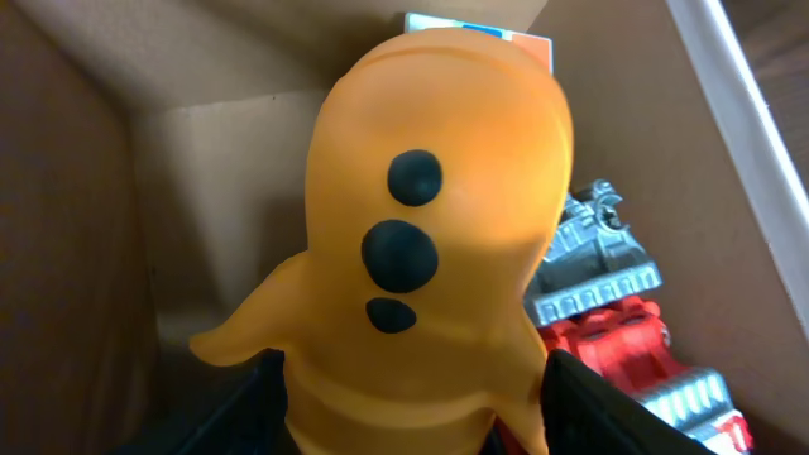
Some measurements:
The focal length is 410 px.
What three-part shift, in the hand's frame, reaches the orange toy seen at 430,228? Roughly is fine. Don't use digits.
One centimetre to the right, four centimetres up, zero centimetres forward.
